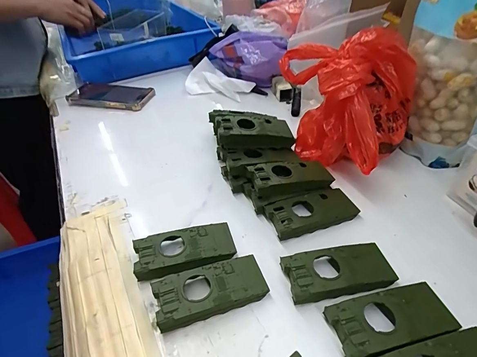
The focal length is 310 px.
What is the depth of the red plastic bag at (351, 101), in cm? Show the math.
Edge pixels: (366, 28), (366, 174)
Real size ≈ 19.5 cm
Size in pixels = 174 - 28 = 146 px
Distance from the camera = focal length × real size / size in pixels = 310 × 19.5 / 146 = 41.4 cm
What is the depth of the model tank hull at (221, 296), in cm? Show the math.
Edge pixels: (155, 313), (263, 277)
Real size ≈ 11.0 cm
Size in pixels = √((263 - 155)² + (313 - 277)²) = 114 px
Distance from the camera = focal length × real size / size in pixels = 310 × 11.0 / 114 = 29.9 cm
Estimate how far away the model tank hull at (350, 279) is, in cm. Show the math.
Edge pixels: (289, 281), (387, 260)
Real size ≈ 9.9 cm
Size in pixels = √((387 - 289)² + (281 - 260)²) = 100 px
Distance from the camera = focal length × real size / size in pixels = 310 × 9.9 / 100 = 30.7 cm
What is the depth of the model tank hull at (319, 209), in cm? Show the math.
Edge pixels: (272, 224), (350, 200)
Real size ≈ 9.8 cm
Size in pixels = √((350 - 272)² + (224 - 200)²) = 82 px
Distance from the camera = focal length × real size / size in pixels = 310 × 9.8 / 82 = 37.0 cm
